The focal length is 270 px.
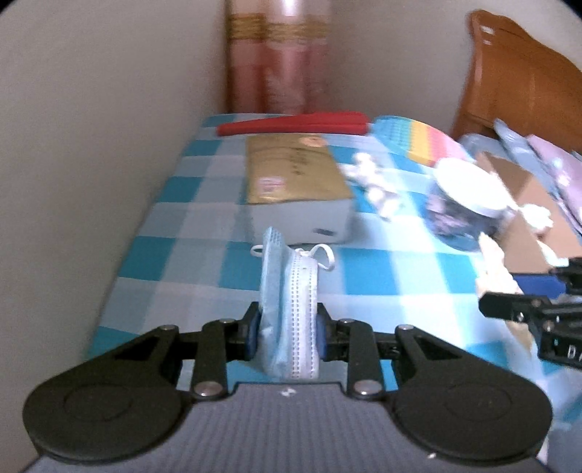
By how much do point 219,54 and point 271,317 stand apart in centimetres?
56.9

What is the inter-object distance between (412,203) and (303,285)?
250mm

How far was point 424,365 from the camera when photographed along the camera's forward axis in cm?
6.3

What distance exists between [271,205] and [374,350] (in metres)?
0.164

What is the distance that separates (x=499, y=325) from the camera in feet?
0.667

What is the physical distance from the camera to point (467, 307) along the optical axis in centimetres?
21.9

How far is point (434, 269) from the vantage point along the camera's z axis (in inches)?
9.87

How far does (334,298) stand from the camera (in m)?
0.225

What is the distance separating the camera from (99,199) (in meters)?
0.192

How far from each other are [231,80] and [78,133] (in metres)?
0.512

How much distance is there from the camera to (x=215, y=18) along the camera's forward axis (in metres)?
0.382

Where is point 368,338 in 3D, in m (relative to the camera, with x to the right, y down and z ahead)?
(0.026, 0.032, 0.084)

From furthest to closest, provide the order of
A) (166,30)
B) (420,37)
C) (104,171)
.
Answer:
1. (420,37)
2. (166,30)
3. (104,171)

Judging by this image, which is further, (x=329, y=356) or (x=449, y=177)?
(x=449, y=177)

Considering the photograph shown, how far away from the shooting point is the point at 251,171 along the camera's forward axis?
24.4 cm

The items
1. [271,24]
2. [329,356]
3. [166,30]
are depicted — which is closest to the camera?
[329,356]

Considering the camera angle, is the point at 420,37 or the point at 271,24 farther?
the point at 420,37

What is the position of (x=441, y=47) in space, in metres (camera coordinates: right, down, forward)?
(0.652, -0.838, 0.791)

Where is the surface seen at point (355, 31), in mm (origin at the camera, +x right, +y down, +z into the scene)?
(266, -847, 814)

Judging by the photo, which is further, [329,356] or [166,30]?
[166,30]

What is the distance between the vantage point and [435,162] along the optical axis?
0.398 m

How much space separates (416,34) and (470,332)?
1162mm

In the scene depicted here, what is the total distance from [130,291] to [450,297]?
302mm
